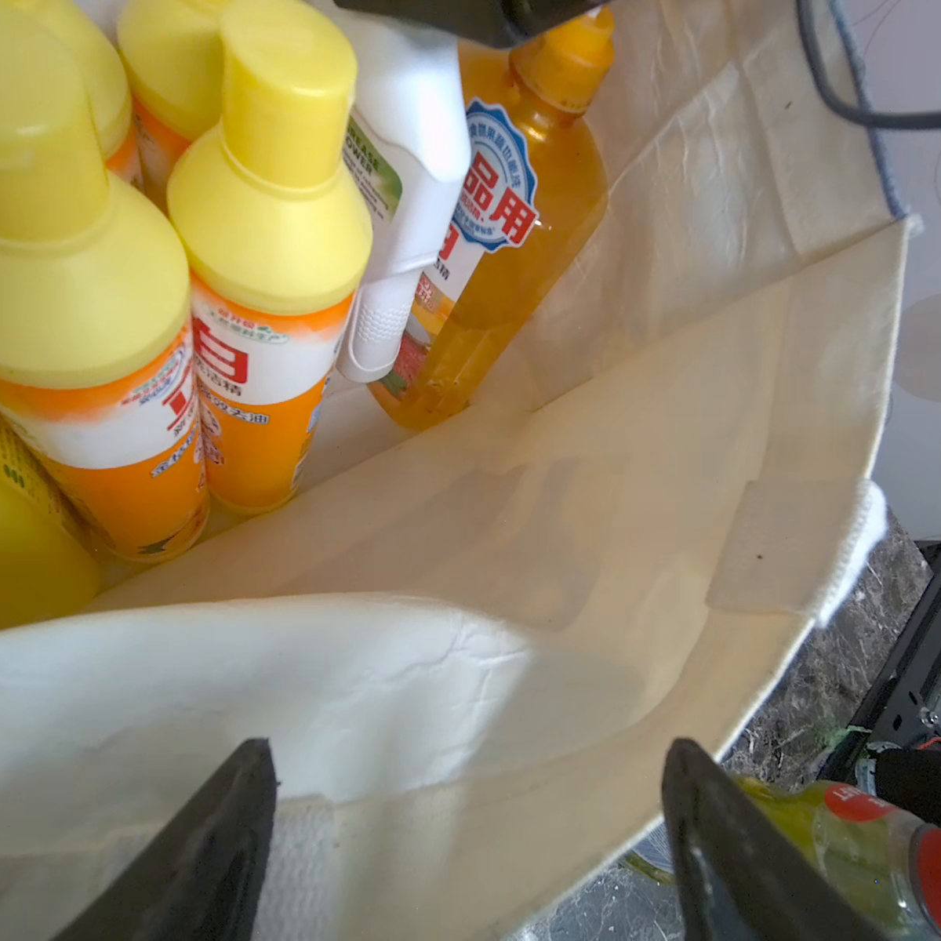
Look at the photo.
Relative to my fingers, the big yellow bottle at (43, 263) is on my left.
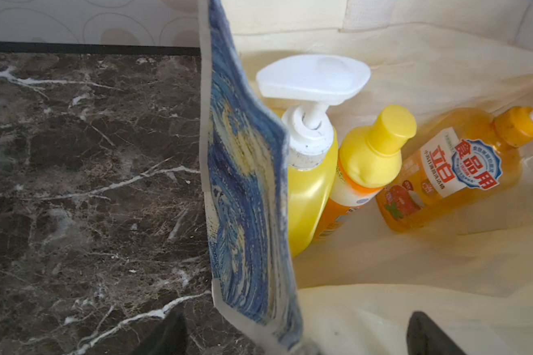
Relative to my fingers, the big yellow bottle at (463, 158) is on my right.
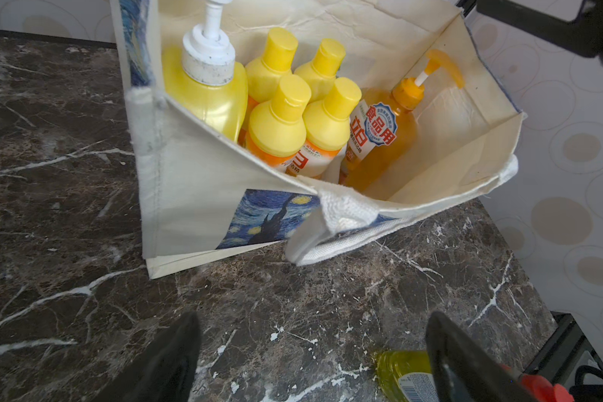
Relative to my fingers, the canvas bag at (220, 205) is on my left.
